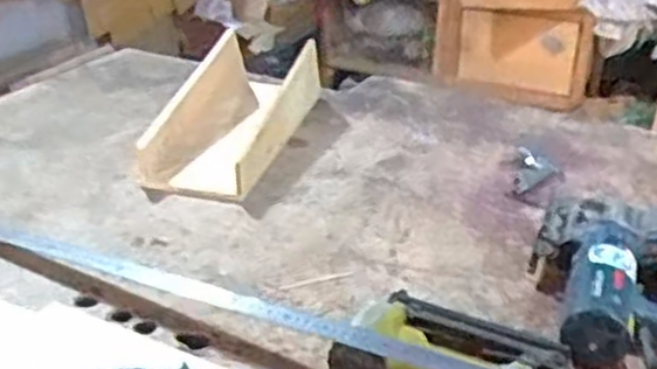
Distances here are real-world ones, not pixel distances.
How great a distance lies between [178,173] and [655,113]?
1908 mm

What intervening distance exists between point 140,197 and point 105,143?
7.57 inches

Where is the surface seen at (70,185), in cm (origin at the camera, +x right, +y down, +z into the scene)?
(-31.5, 0.1, 106.0)

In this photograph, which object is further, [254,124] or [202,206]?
[254,124]

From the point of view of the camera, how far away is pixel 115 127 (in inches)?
50.44

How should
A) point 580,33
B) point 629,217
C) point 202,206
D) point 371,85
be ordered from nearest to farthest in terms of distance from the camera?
point 629,217
point 202,206
point 371,85
point 580,33

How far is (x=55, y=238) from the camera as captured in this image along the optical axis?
94.3 cm

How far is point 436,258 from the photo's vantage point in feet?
3.112

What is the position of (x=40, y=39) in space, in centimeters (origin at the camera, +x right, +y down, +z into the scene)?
(-72.7, -36.7, 219.1)

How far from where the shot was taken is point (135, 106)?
1.337 meters

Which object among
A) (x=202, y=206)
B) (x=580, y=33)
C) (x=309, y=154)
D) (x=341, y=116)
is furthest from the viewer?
(x=580, y=33)

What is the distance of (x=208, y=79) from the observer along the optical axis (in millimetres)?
1151

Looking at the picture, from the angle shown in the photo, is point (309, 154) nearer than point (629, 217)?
No

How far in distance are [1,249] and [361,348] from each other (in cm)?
42.4

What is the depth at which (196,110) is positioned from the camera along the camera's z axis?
1.165 m

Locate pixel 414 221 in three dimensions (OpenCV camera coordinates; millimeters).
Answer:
(101, 43, 1027)

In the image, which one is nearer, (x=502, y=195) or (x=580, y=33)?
(x=502, y=195)

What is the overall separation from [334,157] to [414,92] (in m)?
0.302

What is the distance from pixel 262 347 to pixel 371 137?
19.27 inches

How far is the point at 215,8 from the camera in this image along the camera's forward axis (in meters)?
2.633

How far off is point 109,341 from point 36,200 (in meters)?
0.295

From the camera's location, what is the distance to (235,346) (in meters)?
0.789

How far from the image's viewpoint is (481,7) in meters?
2.631
